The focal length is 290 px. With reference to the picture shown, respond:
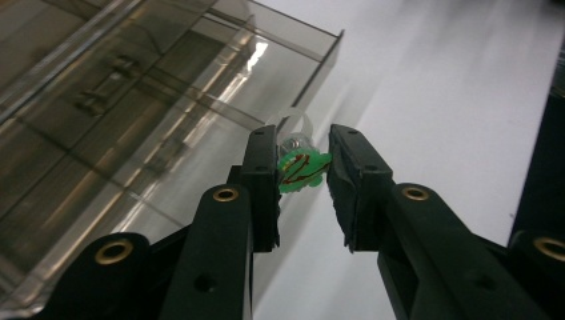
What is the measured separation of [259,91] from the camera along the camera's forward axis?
0.792 feet

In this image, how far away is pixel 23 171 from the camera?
0.128 meters

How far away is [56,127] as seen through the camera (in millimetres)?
132

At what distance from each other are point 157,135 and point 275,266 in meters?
0.113

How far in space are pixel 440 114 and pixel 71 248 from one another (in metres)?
0.266

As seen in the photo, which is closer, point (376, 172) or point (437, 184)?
point (376, 172)

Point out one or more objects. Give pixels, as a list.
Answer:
- small green ring toy [301, 167]

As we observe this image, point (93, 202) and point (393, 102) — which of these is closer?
point (93, 202)

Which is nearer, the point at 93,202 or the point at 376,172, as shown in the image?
the point at 376,172

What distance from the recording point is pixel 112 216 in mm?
186

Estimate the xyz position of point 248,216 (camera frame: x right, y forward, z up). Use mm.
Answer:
(-8, 68, -13)

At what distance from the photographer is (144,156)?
187 mm

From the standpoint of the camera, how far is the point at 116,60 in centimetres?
14.1

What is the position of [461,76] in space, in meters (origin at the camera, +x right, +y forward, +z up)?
(0.147, 0.236, 0.069)

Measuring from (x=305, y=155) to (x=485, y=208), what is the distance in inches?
6.47

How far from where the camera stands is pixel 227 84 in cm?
23.3

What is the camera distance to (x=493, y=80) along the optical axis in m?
0.233

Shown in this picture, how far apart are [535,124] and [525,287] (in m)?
0.213
